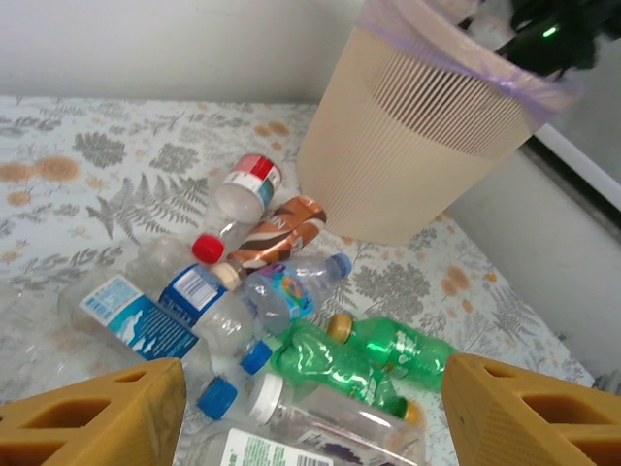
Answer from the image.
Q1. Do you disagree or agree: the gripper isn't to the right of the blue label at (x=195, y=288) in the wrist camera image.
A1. disagree

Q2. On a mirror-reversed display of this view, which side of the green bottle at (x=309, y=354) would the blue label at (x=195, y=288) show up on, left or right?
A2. right

